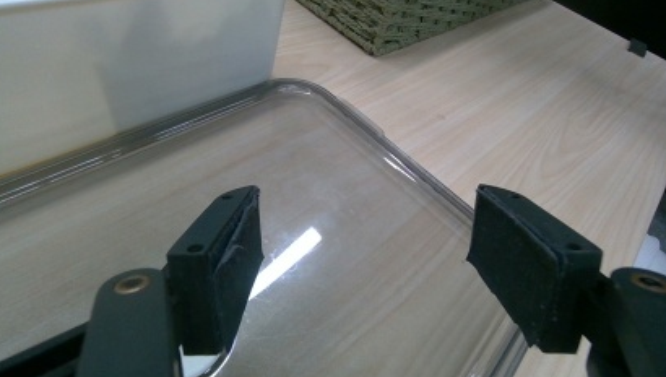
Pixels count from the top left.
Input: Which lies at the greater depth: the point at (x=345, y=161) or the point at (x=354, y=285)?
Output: point at (x=345, y=161)
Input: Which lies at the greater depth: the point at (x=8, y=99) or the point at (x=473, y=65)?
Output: point at (x=473, y=65)
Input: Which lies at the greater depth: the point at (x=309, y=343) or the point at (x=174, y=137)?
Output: point at (x=174, y=137)
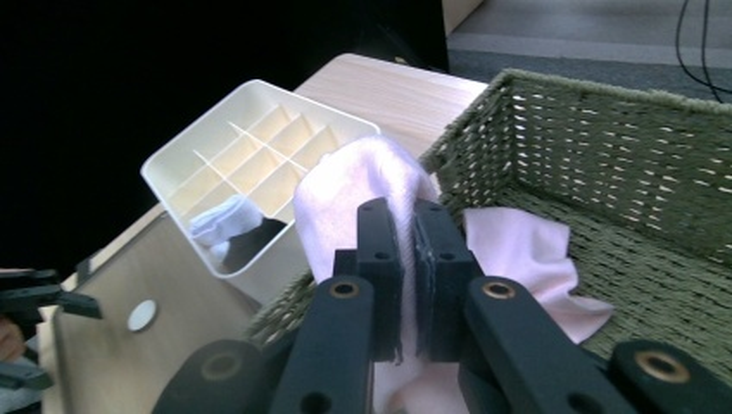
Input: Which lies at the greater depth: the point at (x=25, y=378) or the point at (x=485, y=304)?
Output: point at (x=25, y=378)
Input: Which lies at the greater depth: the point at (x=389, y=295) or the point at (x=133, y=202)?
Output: point at (x=133, y=202)
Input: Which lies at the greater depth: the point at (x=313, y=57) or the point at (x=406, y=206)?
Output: point at (x=313, y=57)
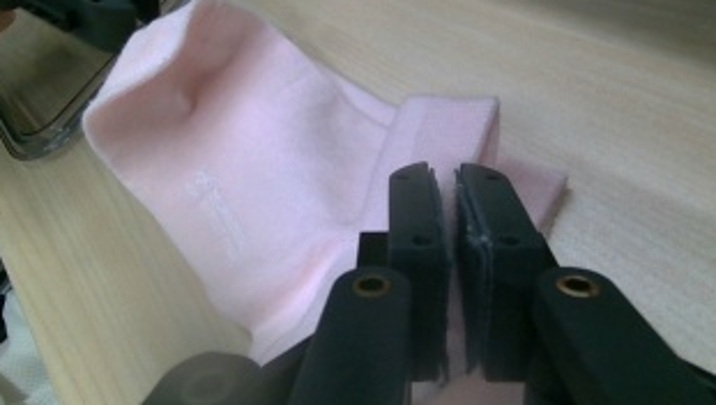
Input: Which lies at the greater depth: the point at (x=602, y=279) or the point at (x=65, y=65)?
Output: point at (x=65, y=65)
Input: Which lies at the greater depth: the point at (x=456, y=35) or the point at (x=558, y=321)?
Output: point at (x=456, y=35)
